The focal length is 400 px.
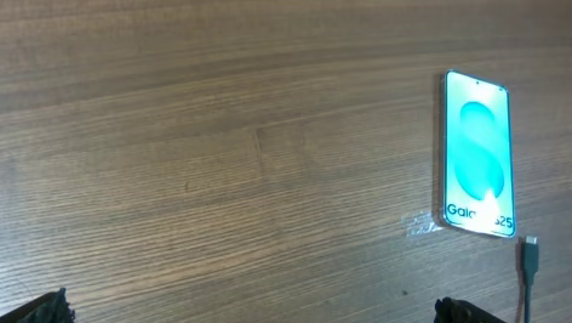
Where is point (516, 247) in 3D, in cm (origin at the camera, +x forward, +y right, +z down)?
(34.7, 19.9, 7.4)

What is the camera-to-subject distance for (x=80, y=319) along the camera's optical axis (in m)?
0.226

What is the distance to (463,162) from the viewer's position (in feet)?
1.134

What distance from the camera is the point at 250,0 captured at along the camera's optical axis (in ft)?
1.109

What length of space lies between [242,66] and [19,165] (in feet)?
0.571

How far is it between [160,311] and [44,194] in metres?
0.105

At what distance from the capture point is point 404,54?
374mm

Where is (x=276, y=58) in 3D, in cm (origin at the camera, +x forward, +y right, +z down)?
(32.8, -0.8, -8.4)

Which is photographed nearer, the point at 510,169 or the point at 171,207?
the point at 171,207

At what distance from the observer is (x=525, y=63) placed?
42.3 centimetres

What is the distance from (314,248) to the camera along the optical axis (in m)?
0.288

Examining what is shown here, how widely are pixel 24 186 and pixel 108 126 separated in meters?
0.065

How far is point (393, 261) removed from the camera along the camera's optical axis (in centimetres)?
30.5

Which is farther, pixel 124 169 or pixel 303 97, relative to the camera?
pixel 303 97

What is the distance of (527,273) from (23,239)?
0.382 metres

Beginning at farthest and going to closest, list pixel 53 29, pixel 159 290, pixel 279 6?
pixel 279 6 → pixel 53 29 → pixel 159 290

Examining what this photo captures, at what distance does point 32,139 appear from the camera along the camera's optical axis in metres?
0.248

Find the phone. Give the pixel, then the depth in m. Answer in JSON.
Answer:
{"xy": [478, 154], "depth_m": 0.353}
